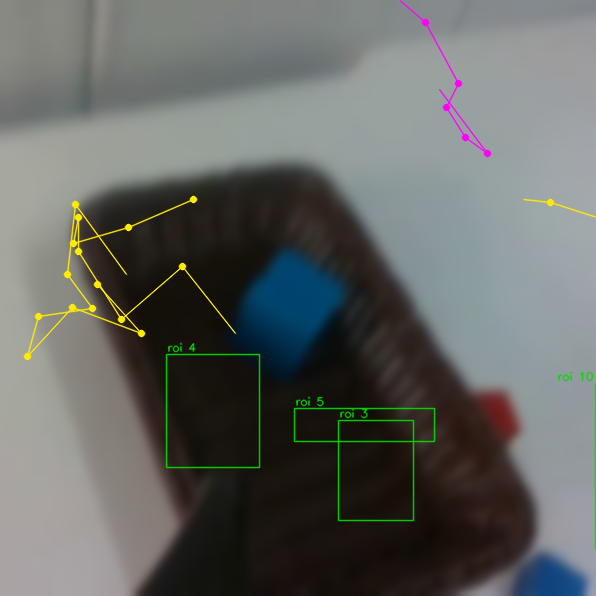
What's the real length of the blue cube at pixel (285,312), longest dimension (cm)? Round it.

About 7 cm.

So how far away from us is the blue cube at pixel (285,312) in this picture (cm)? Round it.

About 46 cm.

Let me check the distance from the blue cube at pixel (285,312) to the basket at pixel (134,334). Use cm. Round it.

About 9 cm.

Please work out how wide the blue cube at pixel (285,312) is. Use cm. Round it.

About 5 cm.

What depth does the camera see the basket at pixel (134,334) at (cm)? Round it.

About 42 cm.

